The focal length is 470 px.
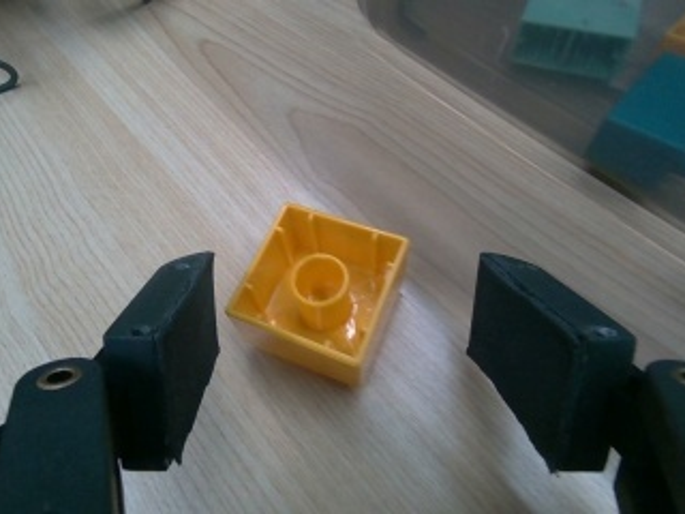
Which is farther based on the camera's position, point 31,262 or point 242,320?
point 31,262

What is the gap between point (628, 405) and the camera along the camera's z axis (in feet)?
0.22

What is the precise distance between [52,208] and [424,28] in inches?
5.80

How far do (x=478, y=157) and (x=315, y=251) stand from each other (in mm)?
59

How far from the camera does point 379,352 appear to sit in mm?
117

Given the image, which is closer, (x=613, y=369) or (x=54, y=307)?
(x=613, y=369)

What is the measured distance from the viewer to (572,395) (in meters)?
0.07

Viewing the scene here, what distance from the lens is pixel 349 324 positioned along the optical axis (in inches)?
4.55

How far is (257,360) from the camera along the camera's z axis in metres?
0.12

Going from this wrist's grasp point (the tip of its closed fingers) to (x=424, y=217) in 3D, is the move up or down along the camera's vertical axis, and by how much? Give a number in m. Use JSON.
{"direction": "up", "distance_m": 0.018}

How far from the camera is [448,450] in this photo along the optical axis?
0.344 feet

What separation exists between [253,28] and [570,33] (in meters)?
0.12

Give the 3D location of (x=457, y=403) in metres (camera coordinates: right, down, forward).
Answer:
(0.026, 0.034, 0.110)

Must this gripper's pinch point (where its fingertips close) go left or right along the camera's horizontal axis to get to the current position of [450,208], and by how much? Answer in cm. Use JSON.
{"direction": "right", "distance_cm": 3.1}

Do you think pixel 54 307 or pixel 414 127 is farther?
pixel 414 127

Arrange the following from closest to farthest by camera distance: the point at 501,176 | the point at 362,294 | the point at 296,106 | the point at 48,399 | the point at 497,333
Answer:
the point at 48,399, the point at 497,333, the point at 362,294, the point at 501,176, the point at 296,106

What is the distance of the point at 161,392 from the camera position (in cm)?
6.6

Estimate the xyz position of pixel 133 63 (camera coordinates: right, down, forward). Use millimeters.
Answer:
(-85, -79, 182)

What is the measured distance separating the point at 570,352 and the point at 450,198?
0.252 feet

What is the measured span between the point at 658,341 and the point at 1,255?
0.607 feet

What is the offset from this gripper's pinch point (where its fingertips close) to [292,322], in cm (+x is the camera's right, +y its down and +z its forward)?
(-1.3, 1.0, 0.4)

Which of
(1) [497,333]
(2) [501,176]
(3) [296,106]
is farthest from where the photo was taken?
(3) [296,106]

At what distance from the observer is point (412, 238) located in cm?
13.2

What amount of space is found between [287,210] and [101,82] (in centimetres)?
11.4

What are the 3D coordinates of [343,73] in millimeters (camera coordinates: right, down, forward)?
(0, -66, 168)

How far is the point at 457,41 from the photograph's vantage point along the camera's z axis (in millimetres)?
170

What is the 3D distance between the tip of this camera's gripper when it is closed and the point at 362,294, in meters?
0.009
